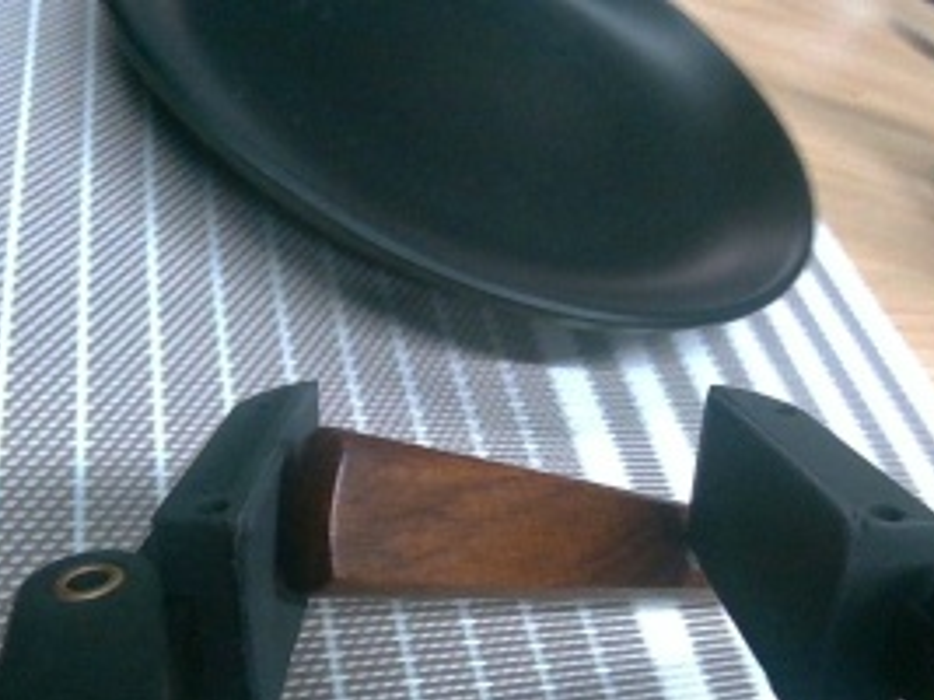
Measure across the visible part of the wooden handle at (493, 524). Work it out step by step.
True span ≈ 1.7 cm
Edges: (492, 592), (494, 463)
Span in pixels = √((494 - 492)² + (592 - 463)²) = 129 px
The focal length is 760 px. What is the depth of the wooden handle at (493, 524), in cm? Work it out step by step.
Distance = focal length · true span / span in pixels = 760 · 1.7 / 129 = 10.0 cm
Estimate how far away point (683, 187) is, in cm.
23.4
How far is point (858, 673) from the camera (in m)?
0.079
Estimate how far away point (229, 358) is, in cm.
15.1
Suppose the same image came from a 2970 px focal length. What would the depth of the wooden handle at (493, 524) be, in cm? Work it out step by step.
Distance = focal length · true span / span in pixels = 2970 · 1.7 / 129 = 39.1 cm
